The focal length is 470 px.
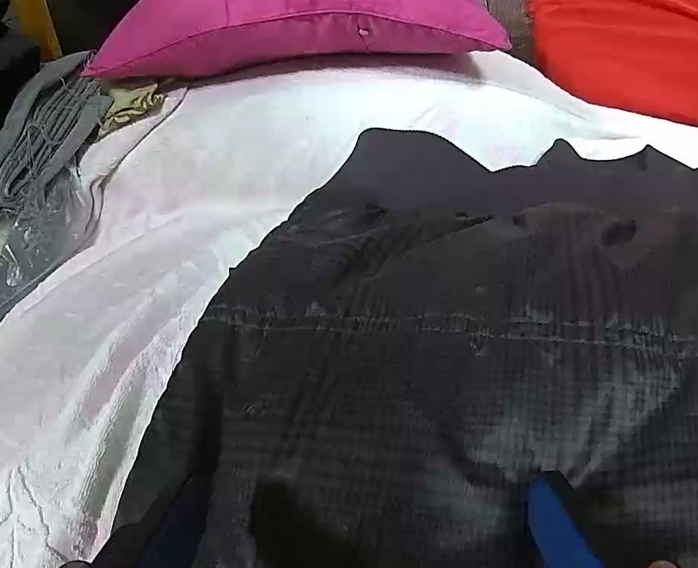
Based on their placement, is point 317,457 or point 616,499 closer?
point 616,499

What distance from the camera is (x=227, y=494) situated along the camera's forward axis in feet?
0.42

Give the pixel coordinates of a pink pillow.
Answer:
[289, 5]

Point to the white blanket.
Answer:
(44, 405)

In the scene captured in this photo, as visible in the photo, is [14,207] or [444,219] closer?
[444,219]

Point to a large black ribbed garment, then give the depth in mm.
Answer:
(559, 322), 139 mm

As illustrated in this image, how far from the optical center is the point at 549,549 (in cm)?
8.5

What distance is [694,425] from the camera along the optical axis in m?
0.10

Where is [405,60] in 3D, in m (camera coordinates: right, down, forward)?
(0.052, -0.219, 0.419)

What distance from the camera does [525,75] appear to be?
43.6 centimetres

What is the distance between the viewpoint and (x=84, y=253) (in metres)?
0.42

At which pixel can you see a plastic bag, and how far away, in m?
(12, 251), 0.362 m

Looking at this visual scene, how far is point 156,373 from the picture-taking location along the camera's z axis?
9.83 inches

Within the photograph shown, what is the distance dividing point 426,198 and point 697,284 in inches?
6.11

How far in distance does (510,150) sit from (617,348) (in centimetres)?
29.4

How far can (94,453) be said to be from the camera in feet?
0.69

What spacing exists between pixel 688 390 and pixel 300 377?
0.403 ft

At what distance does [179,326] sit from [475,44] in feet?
1.02

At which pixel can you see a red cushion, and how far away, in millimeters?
(634, 5), 509 millimeters

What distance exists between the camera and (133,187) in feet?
1.48

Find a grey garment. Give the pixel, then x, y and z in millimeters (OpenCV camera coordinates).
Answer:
[44, 145], at (-302, -149, 385)

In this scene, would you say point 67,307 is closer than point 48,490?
No

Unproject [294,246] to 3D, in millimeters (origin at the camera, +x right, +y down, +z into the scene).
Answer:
(-24, -17, 206)
